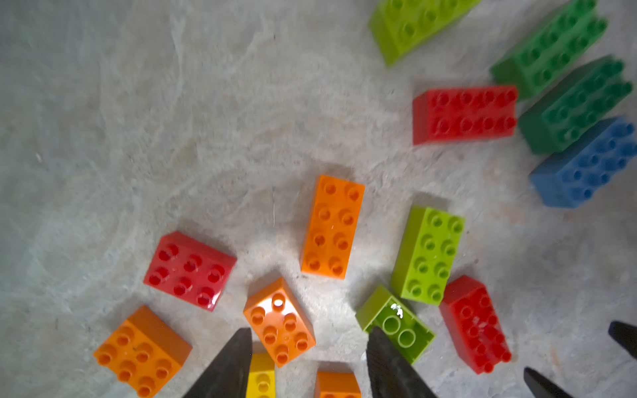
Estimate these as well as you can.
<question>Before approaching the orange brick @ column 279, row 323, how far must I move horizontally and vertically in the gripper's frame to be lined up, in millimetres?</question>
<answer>It's 20 millimetres to the left and 42 millimetres down in the gripper's frame.</answer>
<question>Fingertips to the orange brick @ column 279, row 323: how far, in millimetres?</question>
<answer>The gap is 60 millimetres.</answer>
